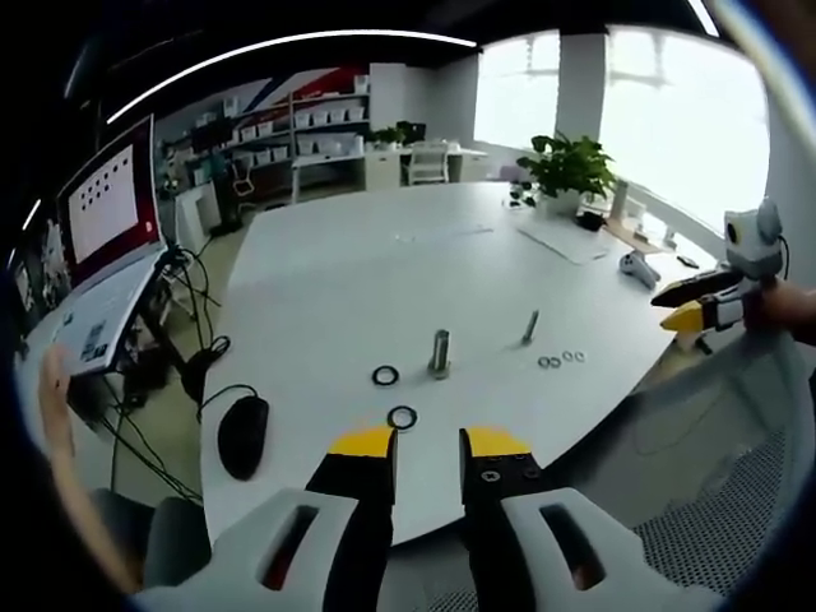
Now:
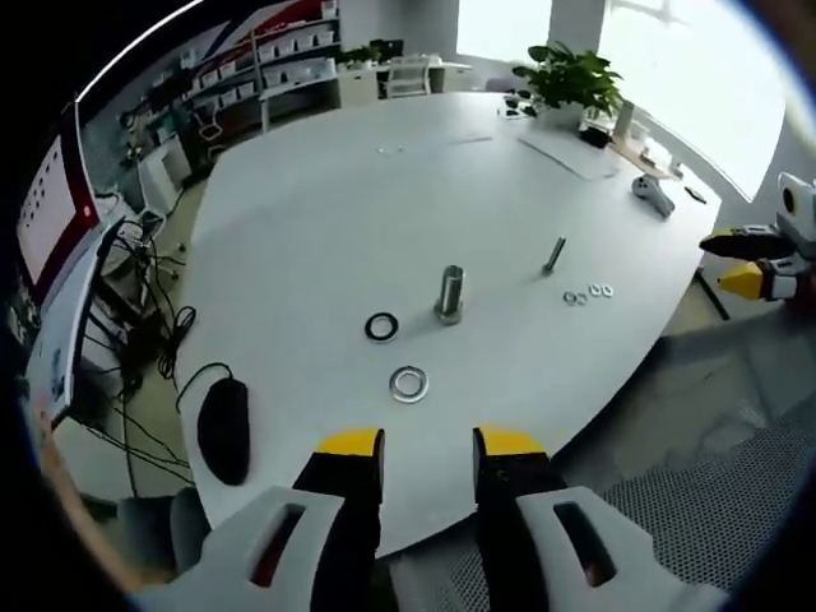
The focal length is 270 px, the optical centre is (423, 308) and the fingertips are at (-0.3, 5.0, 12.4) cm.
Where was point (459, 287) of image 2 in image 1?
[446, 346]
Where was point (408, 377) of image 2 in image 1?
[402, 414]
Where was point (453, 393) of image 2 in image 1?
[439, 428]
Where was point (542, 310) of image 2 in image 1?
[519, 372]
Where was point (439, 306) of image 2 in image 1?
[432, 364]
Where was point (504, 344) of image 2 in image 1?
[483, 395]
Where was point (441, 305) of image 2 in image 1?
[434, 362]
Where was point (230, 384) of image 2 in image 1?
[254, 401]
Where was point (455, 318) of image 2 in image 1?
[444, 373]
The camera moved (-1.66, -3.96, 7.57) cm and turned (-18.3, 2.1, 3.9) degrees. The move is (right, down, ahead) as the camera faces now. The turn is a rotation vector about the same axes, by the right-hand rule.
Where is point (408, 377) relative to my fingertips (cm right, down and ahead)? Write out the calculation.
Match in image 1: (402, 414)
Lens distortion: too large to triangulate
Estimated depth ≈ 25.4 cm
Right of the camera = (x - centre x) * depth / focal length = (408 - 423) * 25.4 / 270 = -1.4 cm
Down from the camera = (y - centre y) * depth / focal length = (377 - 308) * 25.4 / 270 = 6.5 cm
Offset = (right, down, depth) - fingertips = (-1.4, 6.5, 25.4) - (-0.3, 5.0, 12.4) = (-1.1, 1.5, 13.0) cm
Between the fingers? no
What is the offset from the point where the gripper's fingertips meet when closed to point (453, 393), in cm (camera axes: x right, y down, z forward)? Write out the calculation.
Match in image 1: (439, 428)
Lens distortion: too large to triangulate
Estimated depth ≈ 24.6 cm
Right of the camera ≈ 2.8 cm
Down from the camera ≈ 8.0 cm
Offset = (right, down, depth) - fingertips = (2.8, 8.0, 24.6) - (-0.3, 5.0, 12.4) = (3.1, 3.0, 12.2) cm
Between the fingers? no
